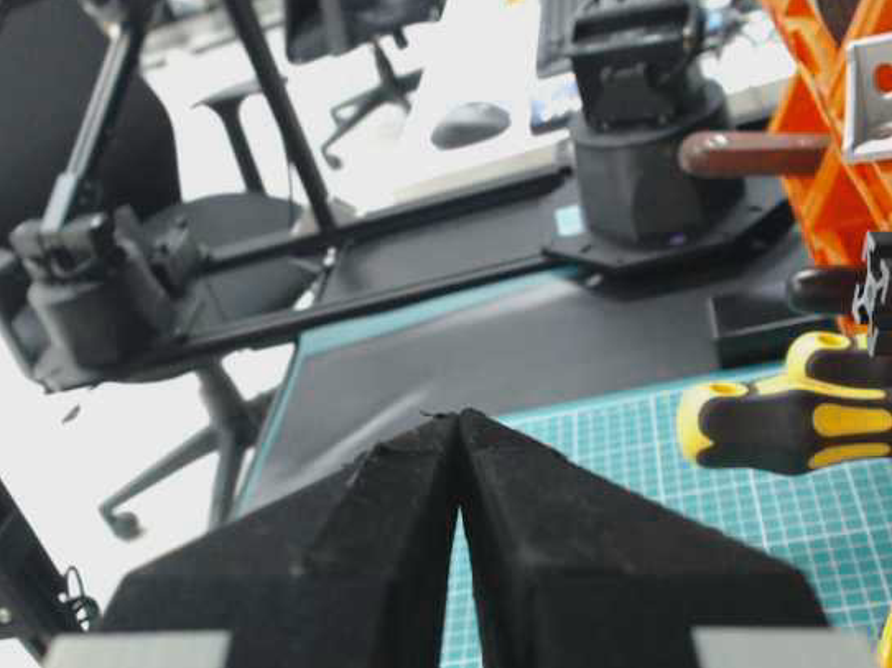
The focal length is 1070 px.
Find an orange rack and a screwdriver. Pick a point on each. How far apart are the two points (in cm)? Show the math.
Orange rack: at (846, 201), depth ≈ 44.0 cm
Screwdriver: at (777, 423), depth ≈ 34.3 cm
Difference across the image ≈ 10.7 cm
Depth difference = 44.0 − 34.3 = 9.7 cm
Total distance = √(difference across the image² + depth difference²) = √(10.7² + 9.7²) = 14.4 cm
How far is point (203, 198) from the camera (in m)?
1.77
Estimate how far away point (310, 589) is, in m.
0.06
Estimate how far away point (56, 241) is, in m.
0.79
